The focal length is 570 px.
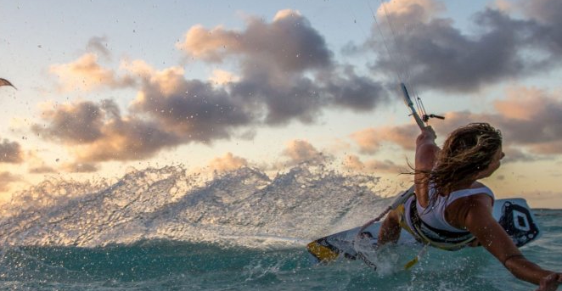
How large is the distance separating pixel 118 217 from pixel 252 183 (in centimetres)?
285

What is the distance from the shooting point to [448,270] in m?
7.98

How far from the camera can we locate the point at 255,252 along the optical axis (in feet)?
28.9

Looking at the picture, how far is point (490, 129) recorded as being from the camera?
15.8 feet

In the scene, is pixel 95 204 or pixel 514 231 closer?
pixel 514 231

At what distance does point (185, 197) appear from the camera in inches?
440

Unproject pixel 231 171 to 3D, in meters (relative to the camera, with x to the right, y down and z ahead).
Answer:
(-1.07, 0.56, 11.93)

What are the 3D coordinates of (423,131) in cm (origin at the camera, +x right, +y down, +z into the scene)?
(145, -15, 618)

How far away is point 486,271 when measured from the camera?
8.07 metres

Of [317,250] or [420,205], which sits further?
[317,250]

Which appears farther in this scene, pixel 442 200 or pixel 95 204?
pixel 95 204

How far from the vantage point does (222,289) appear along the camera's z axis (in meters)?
6.30

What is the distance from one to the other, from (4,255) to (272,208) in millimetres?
5357

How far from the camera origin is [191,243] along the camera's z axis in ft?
31.3

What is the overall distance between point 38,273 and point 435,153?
5264 mm

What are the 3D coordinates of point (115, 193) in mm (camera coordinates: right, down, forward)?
(-3382, 989, 11288)

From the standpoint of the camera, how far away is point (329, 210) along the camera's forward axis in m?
12.4

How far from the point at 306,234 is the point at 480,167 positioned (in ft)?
21.0

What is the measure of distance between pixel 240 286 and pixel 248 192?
5281 millimetres

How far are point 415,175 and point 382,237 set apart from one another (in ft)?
6.36

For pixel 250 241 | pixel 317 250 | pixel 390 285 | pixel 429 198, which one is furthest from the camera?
pixel 250 241

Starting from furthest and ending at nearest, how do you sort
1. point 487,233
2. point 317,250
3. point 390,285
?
point 317,250
point 390,285
point 487,233

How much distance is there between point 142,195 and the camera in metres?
11.2
